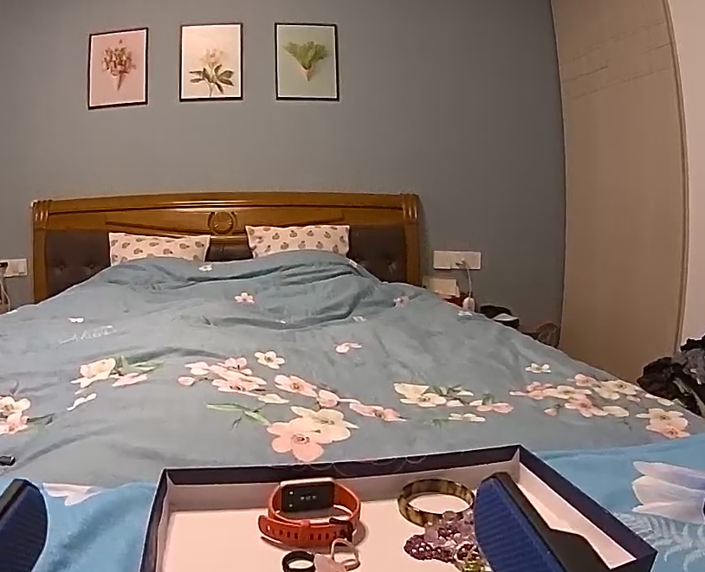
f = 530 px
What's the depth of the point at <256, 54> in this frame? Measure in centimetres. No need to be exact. Around 232 centimetres.
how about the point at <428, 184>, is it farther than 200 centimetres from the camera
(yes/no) Yes.
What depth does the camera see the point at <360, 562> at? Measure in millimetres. Around 307 millimetres.
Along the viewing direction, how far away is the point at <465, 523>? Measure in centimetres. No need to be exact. Around 34 centimetres.
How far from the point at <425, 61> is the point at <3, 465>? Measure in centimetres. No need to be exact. Around 249 centimetres.
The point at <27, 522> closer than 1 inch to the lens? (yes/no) No.
